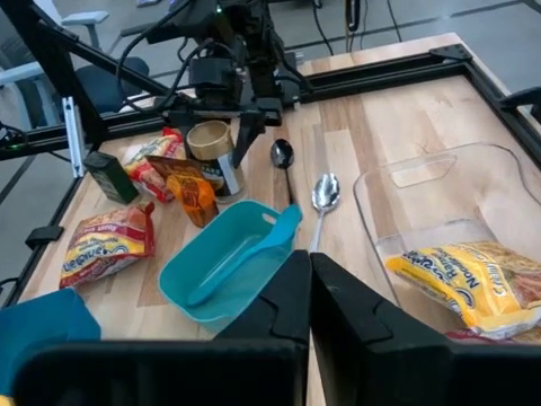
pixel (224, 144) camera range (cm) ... 49.4
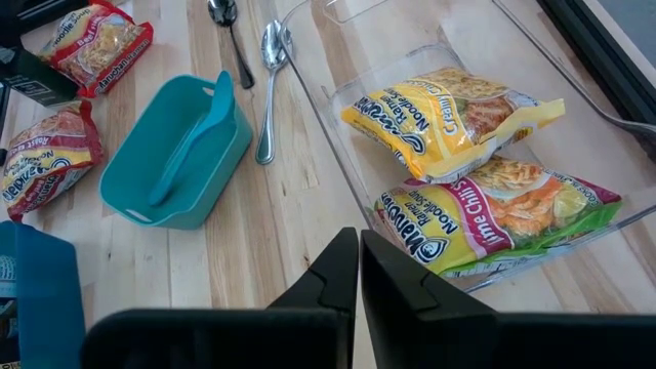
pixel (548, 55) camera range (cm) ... 31.9
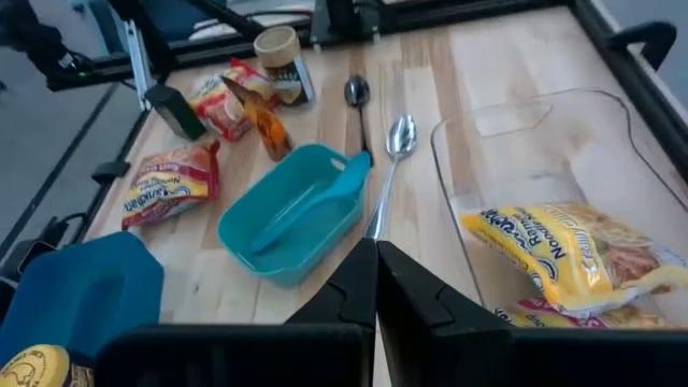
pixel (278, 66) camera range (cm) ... 47.3
